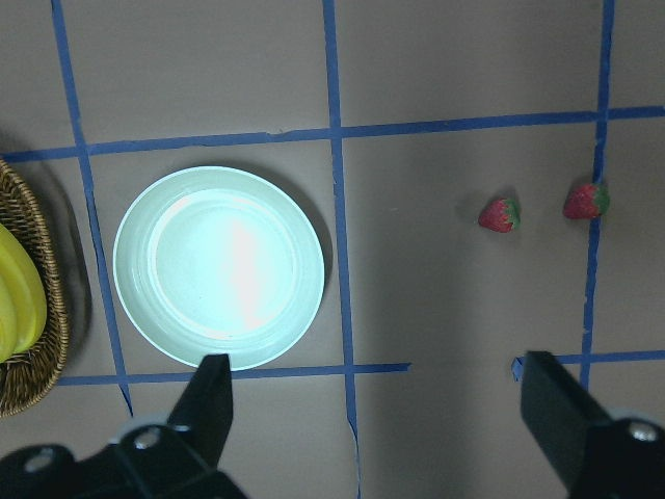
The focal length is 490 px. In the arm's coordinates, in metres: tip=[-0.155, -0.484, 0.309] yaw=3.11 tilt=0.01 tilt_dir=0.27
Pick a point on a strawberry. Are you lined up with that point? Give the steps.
Strawberry: at (500, 217)
Spot straight below the gripper: (363, 220)
Gap right in the image ≈ 0.120 m
Gap up in the image ≈ 0.006 m
Image right, in the arm's axes = (cos(yaw), sin(yaw)) = (cos(3.11), sin(3.11)) = (-1.000, 0.032)
Image up, in the arm's axes = (-sin(yaw), cos(yaw)) = (-0.032, -1.000)
Move = gap right * image right + gap up * image up = 0.120 * (-1.000, 0.032) + 0.006 * (-0.032, -1.000) = (-0.120, -0.002) m
New position = tip + move = (-0.155, -0.484) + (-0.120, -0.002) = (-0.275, -0.486) m
Length of the move = sqrt((-0.120)^2 + (-0.002)^2) = 0.120 m
Lined up (within 0.02 m)? 0.120 >= 0.02, so no
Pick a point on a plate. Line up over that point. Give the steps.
Plate: at (218, 259)
Spot straight below the gripper: (363, 220)
Gap right in the image ≈ -0.139 m
Gap up in the image ≈ -0.034 m
Image right, in the arm's axes = (cos(yaw), sin(yaw)) = (cos(3.11), sin(3.11)) = (-1.000, 0.032)
Image up, in the arm's axes = (-sin(yaw), cos(yaw)) = (-0.032, -1.000)
Move = gap right * image right + gap up * image up = -0.139 * (-1.000, 0.032) + (-0.034) * (-0.032, -1.000) = (0.140, 0.030) m
New position = tip + move = (-0.155, -0.484) + (0.140, 0.030) = (-0.015, -0.454) m
Length of the move = sqrt(0.140^2 + 0.030^2) = 0.143 m
Lined up already (within 0.02 m)? 0.143 >= 0.02, so no
